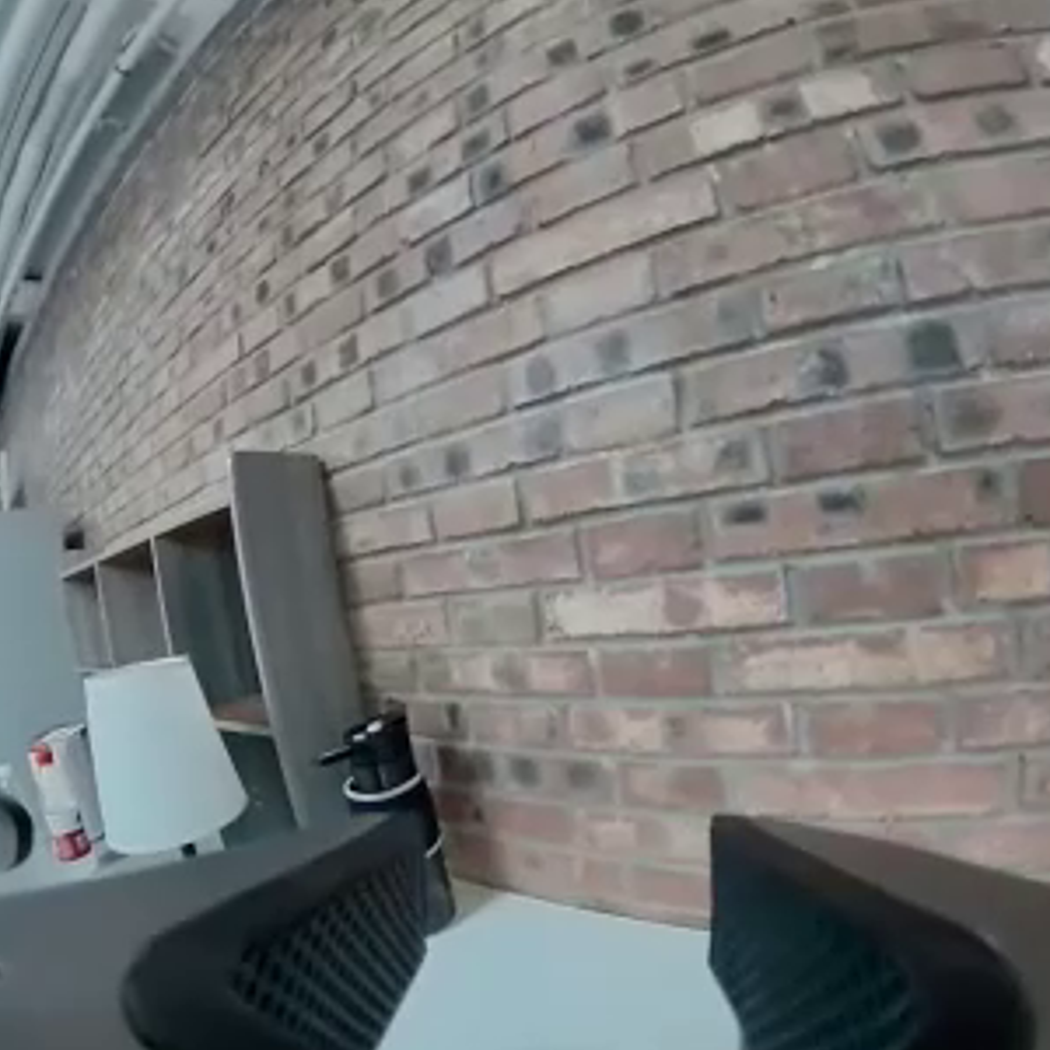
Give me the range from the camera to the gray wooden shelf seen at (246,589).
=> 551 mm or so.
